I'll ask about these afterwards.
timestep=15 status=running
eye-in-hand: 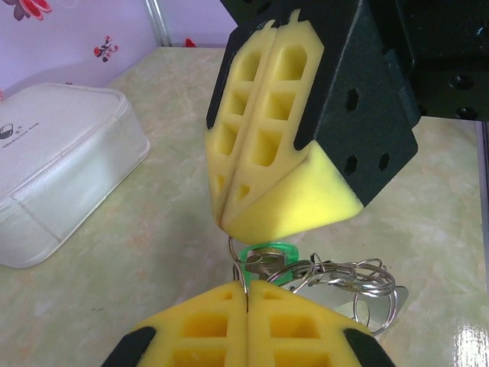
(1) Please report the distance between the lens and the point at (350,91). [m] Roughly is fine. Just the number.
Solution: 0.07
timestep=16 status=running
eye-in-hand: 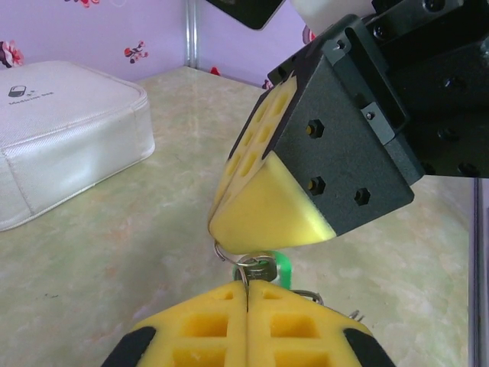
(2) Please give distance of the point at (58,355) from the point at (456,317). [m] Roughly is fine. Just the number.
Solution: 0.35
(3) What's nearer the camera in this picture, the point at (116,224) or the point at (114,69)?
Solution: point at (116,224)
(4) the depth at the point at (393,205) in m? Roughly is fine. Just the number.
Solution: 0.10
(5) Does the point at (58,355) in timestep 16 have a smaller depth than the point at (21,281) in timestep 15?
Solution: yes
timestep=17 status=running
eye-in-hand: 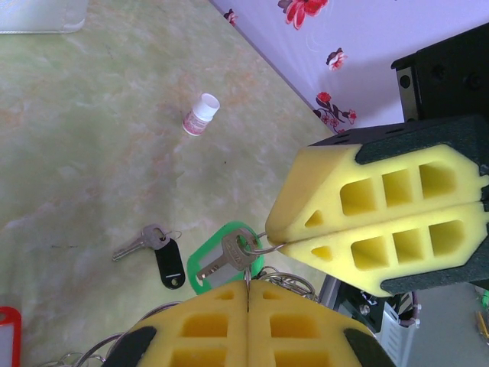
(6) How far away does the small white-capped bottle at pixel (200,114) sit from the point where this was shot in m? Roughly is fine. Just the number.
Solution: 0.36
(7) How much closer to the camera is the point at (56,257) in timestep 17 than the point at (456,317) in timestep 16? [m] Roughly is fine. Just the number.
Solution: 0.06
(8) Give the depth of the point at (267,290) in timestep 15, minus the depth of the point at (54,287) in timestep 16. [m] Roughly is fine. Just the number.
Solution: -0.19
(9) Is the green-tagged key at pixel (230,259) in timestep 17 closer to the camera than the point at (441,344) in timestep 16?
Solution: yes
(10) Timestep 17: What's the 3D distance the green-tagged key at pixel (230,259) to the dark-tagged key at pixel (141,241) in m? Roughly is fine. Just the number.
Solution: 0.18
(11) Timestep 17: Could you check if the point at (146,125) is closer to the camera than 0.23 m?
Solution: no
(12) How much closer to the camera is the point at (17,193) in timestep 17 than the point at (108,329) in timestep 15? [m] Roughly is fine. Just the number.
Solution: 0.06
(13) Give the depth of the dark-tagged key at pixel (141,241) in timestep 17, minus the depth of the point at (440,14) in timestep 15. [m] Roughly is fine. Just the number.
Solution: 0.19
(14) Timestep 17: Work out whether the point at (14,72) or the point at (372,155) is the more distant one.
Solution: point at (14,72)
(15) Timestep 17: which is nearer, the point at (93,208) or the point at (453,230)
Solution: point at (453,230)
